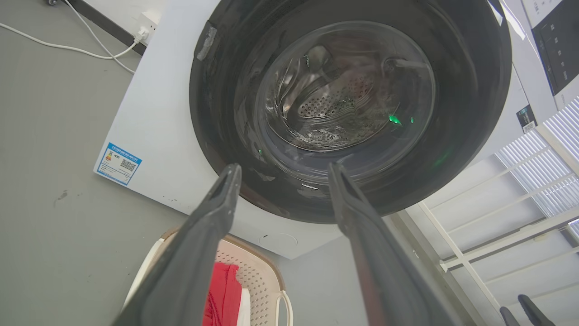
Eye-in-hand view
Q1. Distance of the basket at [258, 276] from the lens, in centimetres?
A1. about 52.8 cm

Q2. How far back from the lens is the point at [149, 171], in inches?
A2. about 19.6 in

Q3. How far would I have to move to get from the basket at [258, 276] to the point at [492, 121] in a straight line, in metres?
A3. about 0.561 m

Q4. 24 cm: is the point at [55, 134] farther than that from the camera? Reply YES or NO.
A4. YES

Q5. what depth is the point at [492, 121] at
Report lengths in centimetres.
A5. about 35.5 cm

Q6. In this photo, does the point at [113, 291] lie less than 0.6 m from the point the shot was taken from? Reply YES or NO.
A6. YES

